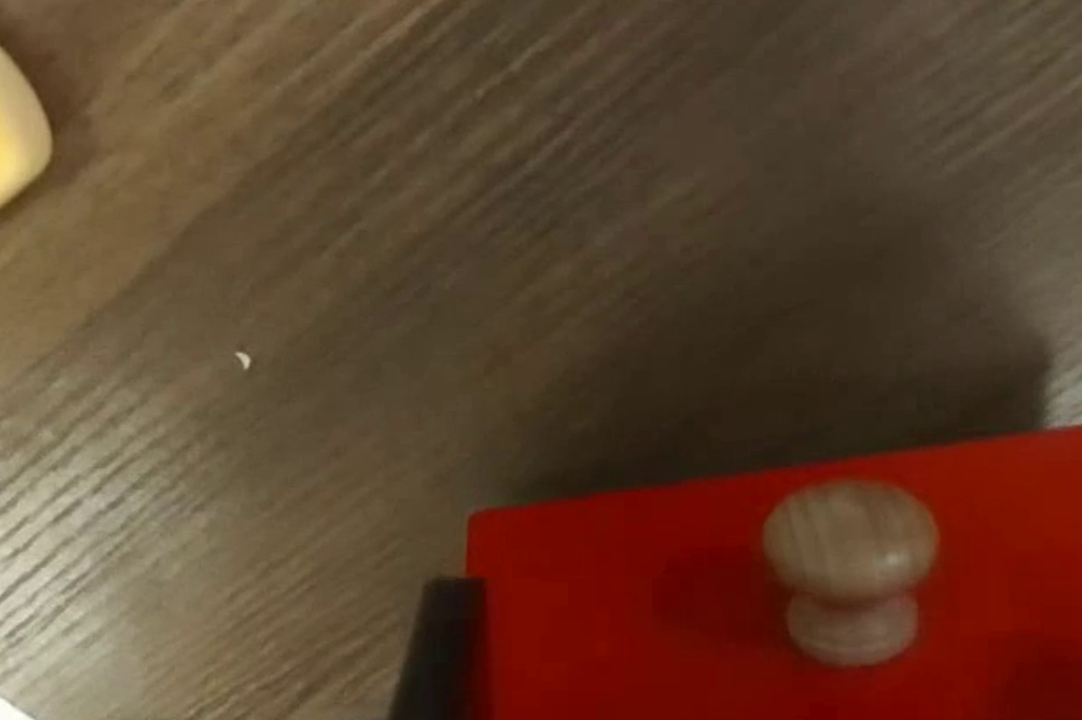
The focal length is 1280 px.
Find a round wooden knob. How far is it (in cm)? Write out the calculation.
Location: (853, 526)
Edges: (833, 483), (885, 657)
Span in pixels = √((885 - 833)² + (657 - 483)²) = 182 px
Actual span ≈ 2.5 cm
Depth = focal length × actual span / span in pixels = 1280 × 2.5 / 182 = 17.6 cm
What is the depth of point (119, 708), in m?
0.271
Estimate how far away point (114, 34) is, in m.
0.204
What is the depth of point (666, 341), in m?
0.232
